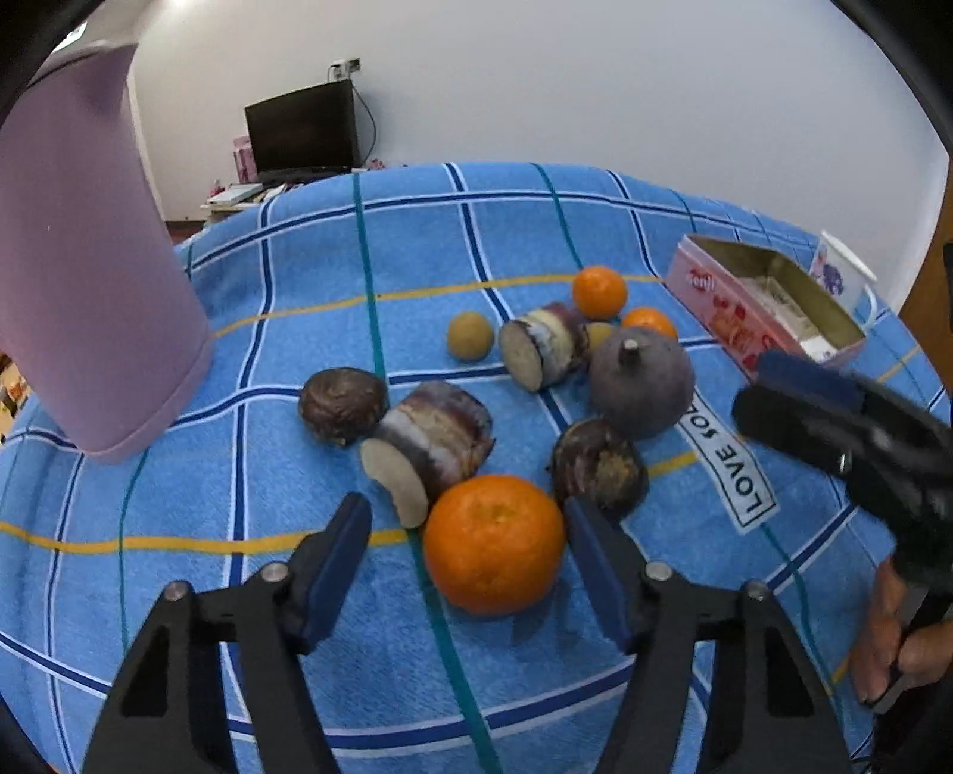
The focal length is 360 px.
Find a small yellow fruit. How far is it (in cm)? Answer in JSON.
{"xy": [471, 334], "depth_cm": 18.5}
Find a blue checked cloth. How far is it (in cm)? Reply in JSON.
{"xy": [418, 686], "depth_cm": 9.3}
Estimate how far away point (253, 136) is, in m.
1.309
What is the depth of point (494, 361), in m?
0.195
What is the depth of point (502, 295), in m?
0.235
